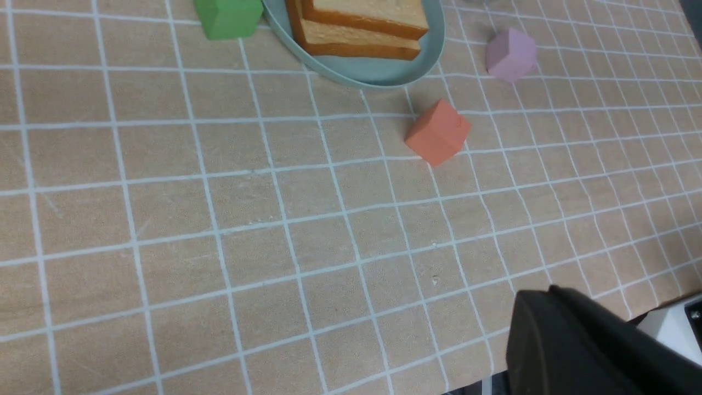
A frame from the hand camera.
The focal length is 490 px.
Q1. Is the breadth of the orange-red cube at <437, 135> smaller than 2.6 cm? (Y/N)
A1. N

Q2. How wide is the pink cube at <510, 58>, so I know how far to open the claw, in cm?
A2. It's about 5.2 cm across.

Q3. Of the orange-red cube at <437, 135> and the pink cube at <510, 58>, which one is farther from the camera?
A3. The pink cube lies farther out.

